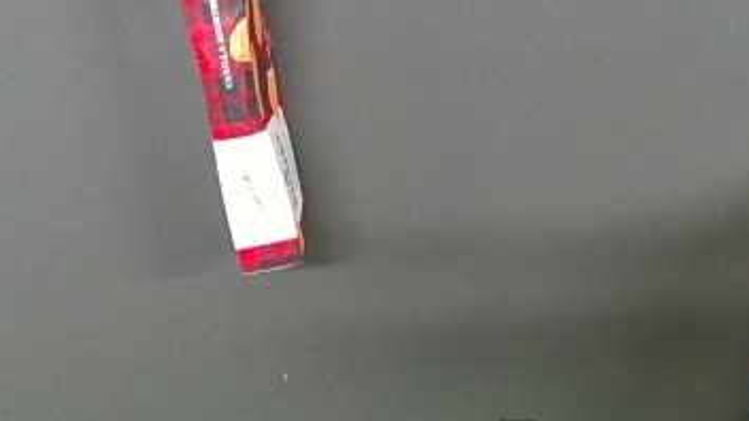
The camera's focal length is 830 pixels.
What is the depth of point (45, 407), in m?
0.669
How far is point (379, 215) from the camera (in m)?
0.633
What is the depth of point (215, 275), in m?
0.643
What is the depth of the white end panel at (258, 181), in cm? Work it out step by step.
Actual size ≈ 7.2 cm
Edge pixels: (249, 138), (272, 242)
Apparent size = sqrt((272 - 249)^2 + (242 - 138)^2) = 107 px
Depth = focal length * actual size / apparent size = 830 * 7.2 / 107 = 55.9 cm
